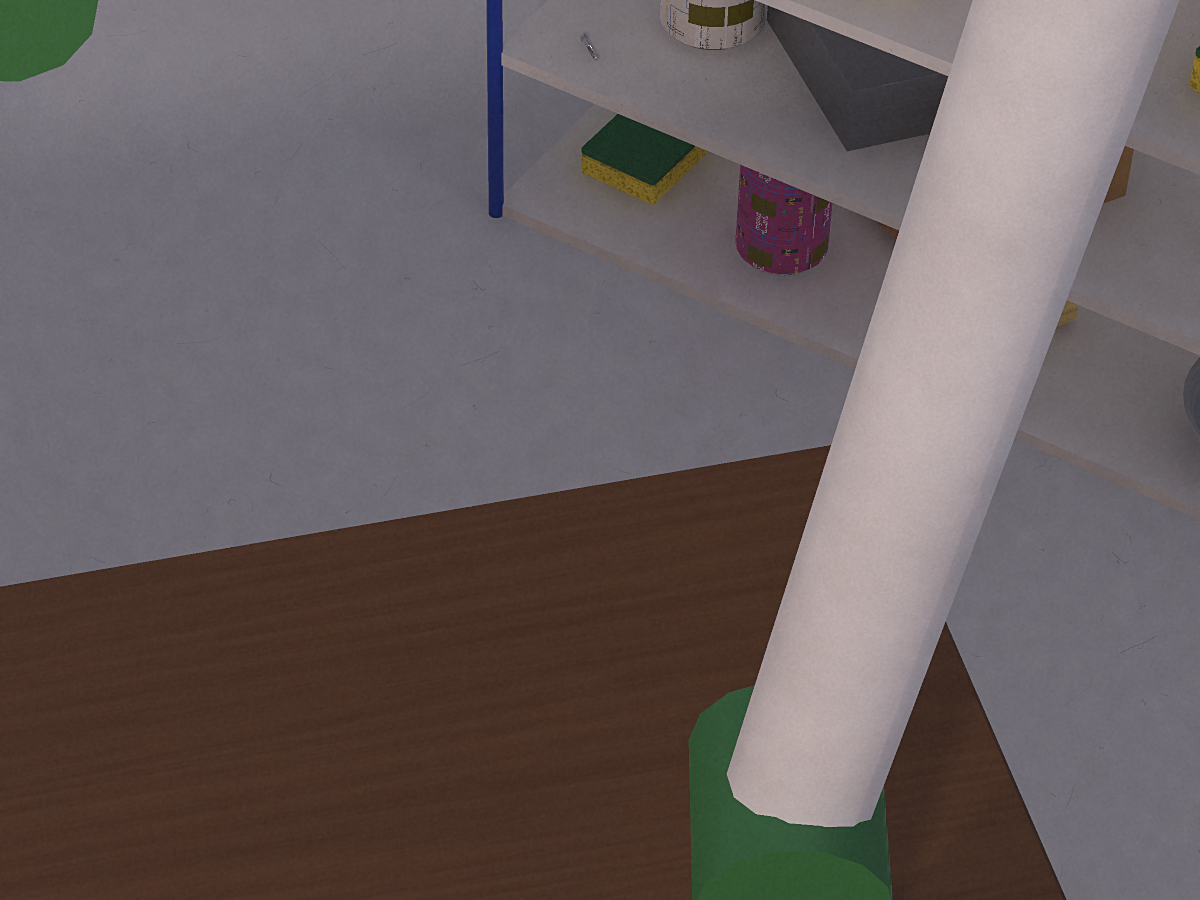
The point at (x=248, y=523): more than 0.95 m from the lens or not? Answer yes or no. Yes.
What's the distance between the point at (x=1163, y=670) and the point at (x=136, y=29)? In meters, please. 1.07 m.
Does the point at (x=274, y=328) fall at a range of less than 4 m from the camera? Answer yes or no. Yes.
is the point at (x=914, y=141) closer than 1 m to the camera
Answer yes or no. No.
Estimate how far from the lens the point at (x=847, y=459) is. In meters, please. 0.82 m.
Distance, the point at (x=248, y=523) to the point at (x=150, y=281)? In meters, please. 0.28 m.
